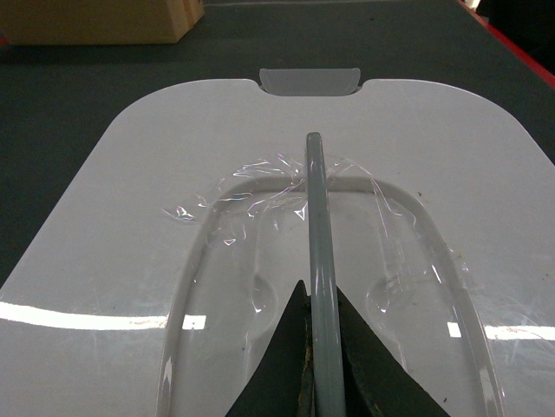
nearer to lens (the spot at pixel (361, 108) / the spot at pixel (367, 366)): the spot at pixel (367, 366)
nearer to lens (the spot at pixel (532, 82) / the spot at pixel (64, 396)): the spot at pixel (64, 396)
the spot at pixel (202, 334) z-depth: 11.3 cm
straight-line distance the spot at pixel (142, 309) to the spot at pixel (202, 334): 2.2 cm
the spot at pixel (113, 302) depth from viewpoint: 11.8 cm
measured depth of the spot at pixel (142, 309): 11.6 cm
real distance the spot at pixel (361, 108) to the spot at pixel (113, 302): 15.8 cm
